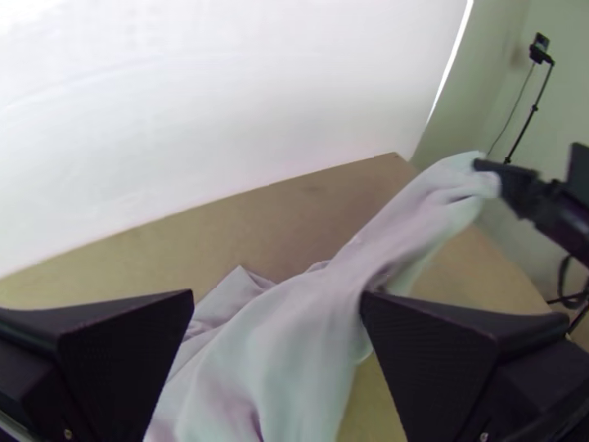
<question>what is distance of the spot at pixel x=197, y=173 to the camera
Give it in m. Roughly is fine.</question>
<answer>0.40 m</answer>
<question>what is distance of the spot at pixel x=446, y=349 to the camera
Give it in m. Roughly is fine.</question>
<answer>0.06 m</answer>
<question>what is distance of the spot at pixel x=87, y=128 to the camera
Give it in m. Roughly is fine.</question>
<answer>0.25 m</answer>
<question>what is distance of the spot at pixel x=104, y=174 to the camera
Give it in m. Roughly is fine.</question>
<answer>0.30 m</answer>
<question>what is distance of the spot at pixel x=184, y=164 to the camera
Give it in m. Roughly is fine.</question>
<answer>0.37 m</answer>
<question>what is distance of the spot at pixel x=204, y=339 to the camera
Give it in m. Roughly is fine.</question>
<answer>0.26 m</answer>
